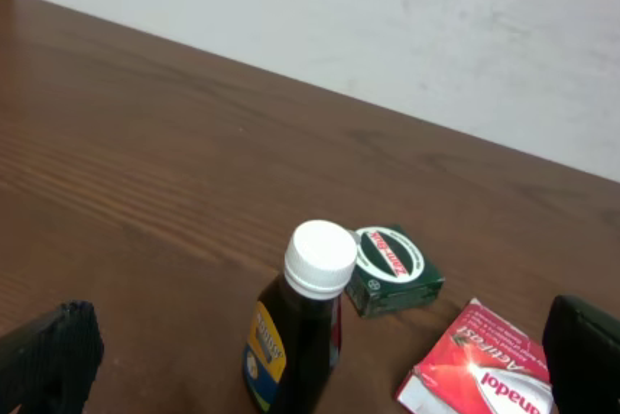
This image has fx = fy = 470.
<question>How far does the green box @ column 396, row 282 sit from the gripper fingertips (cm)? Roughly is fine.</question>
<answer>approximately 23 cm</answer>
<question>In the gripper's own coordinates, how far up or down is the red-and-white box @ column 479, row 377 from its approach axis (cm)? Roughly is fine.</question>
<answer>15 cm down</answer>
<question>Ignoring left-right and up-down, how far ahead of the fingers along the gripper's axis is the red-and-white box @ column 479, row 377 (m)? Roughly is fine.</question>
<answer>approximately 0.11 m</answer>
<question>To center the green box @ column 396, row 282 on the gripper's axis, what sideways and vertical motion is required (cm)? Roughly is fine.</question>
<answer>6 cm right / 14 cm down</answer>
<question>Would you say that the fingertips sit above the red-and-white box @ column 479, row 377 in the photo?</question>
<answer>yes</answer>
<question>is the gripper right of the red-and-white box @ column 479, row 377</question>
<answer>no</answer>
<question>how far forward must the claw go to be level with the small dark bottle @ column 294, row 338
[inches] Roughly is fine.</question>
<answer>approximately 3 in</answer>
